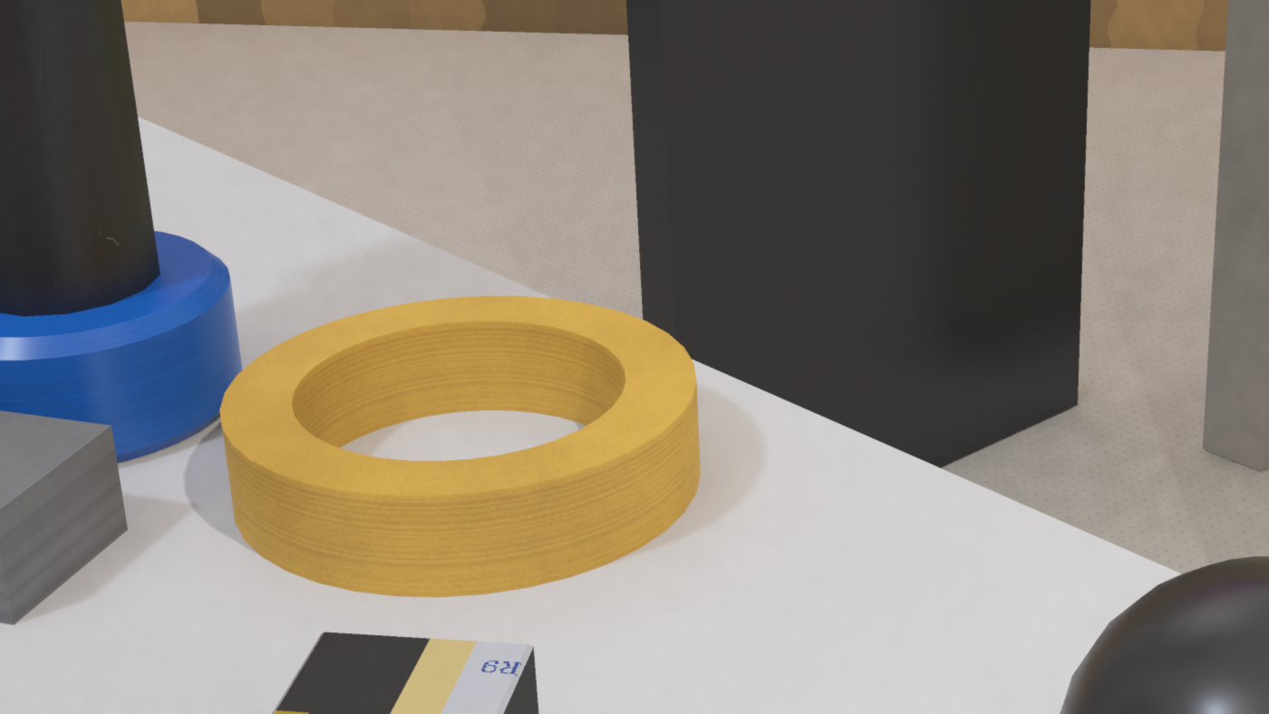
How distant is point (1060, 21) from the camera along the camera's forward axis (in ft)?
7.729

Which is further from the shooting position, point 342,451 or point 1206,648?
point 342,451

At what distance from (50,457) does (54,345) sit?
4.6 centimetres

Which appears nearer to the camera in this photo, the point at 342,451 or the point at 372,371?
the point at 342,451

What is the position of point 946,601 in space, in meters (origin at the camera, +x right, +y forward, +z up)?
(0.064, 0.467, -0.050)

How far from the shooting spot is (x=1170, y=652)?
33.1 cm

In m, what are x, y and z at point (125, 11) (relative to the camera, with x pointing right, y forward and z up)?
(-0.963, 4.307, 0.655)

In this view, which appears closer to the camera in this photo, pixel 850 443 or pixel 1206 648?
pixel 1206 648

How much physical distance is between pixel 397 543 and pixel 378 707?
0.114 meters

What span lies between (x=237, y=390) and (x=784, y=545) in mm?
132

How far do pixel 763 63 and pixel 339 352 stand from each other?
1.598m

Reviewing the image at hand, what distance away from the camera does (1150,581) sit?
47.0 centimetres

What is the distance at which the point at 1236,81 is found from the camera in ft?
7.453

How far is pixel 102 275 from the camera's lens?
0.542m

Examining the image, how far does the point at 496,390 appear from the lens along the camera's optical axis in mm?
560

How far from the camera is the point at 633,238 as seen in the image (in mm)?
3126

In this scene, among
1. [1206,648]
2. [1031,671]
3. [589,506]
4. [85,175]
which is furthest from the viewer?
[85,175]

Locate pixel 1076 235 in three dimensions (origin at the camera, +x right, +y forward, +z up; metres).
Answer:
(0.481, 2.475, 0.133)

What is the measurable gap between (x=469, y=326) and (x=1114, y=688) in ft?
0.822

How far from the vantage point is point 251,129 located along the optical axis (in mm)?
3664

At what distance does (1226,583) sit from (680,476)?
0.599ft

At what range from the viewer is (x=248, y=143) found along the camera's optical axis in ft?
11.796

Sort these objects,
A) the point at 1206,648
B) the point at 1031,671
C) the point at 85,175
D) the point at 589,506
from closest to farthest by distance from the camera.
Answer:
the point at 1206,648
the point at 1031,671
the point at 589,506
the point at 85,175
